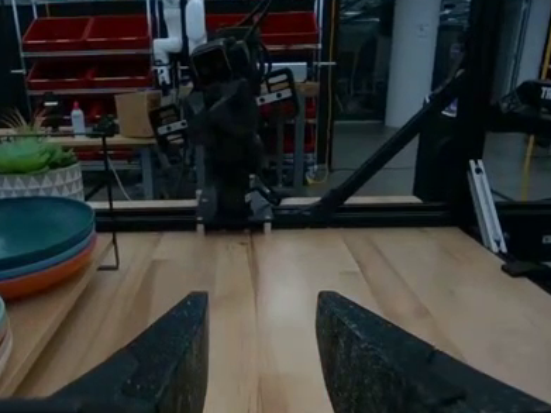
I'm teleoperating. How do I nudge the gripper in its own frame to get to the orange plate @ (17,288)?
The fingertips will meet the orange plate @ (17,288) after a gripper-frame move of 20.1 cm left, 12.7 cm down and 27.2 cm forward.
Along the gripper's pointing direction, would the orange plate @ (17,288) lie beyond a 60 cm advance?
no
